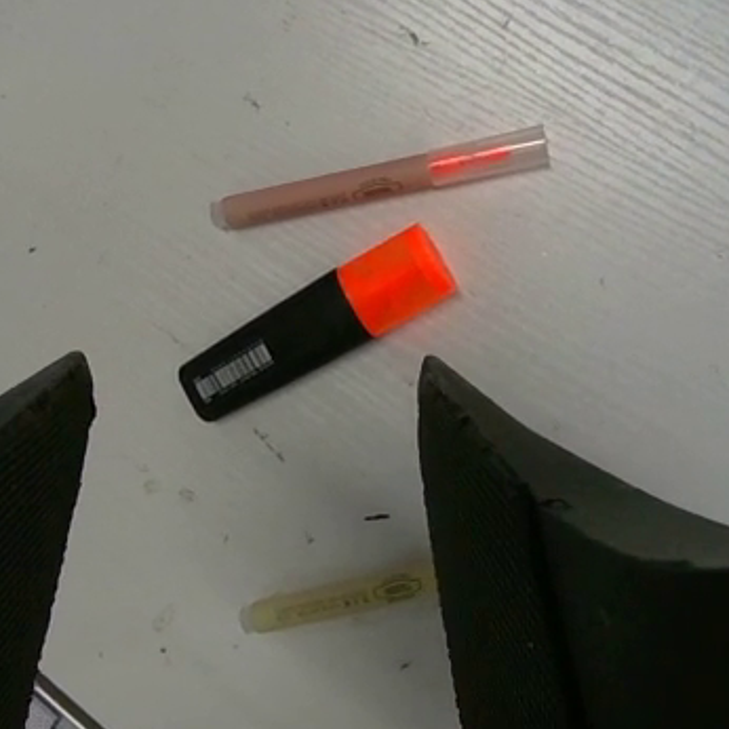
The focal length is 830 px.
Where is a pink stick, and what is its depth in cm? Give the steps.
Position in the image: (382, 175)
Edges: (212, 214), (549, 145)
Span in pixels = sqrt((549 - 212)^2 + (214 - 145)^2) = 344 px
True span: about 11.9 cm
Distance from the camera = focal length * true span / span in pixels = 830 * 11.9 / 344 = 28.7 cm
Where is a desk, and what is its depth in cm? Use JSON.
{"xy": [36, 17], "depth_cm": 32.9}
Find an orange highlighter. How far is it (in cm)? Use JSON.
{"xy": [319, 321], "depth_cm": 28.2}
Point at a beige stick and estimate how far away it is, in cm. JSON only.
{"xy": [340, 601], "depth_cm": 29.5}
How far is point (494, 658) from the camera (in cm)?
9.3
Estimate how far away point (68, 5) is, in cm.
32.4
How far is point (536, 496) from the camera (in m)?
0.085
